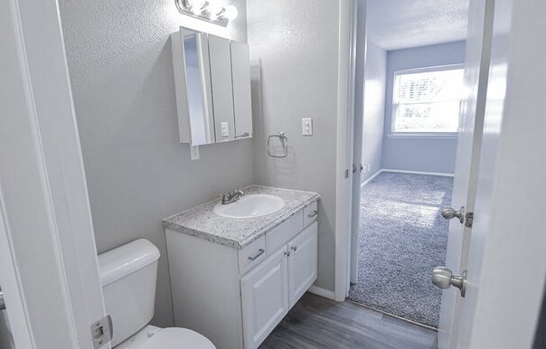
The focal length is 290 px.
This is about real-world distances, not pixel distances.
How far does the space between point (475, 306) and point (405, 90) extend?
251 inches

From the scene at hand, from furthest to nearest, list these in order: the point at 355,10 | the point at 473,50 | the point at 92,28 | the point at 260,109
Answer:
the point at 260,109
the point at 355,10
the point at 92,28
the point at 473,50

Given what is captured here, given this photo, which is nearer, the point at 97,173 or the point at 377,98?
the point at 97,173

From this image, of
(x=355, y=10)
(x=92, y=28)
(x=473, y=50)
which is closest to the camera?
(x=473, y=50)

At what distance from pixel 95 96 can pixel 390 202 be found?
4.04 m

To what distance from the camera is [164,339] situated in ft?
4.22

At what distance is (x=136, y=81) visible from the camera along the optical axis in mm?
1479

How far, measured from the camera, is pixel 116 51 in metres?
1.38

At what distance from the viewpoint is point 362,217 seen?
150 inches

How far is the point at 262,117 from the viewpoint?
7.37 feet

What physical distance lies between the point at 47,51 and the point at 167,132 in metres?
1.22

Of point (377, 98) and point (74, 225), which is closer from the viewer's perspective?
point (74, 225)

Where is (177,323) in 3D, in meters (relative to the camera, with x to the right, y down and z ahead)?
(-0.58, 0.90, 1.77)

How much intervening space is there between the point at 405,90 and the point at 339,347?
549 cm

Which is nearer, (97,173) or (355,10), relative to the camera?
(97,173)

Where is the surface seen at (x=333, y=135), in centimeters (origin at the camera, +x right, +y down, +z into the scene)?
(41, -27, 200)

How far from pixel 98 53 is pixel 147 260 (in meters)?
0.97

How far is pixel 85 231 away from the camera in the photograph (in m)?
0.54

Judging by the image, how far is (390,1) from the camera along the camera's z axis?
10.1 ft

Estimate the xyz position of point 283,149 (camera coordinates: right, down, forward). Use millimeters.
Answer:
(78, -187, 2211)

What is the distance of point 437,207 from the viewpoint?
4075mm

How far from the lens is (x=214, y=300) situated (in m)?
1.54

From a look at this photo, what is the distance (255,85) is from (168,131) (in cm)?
84
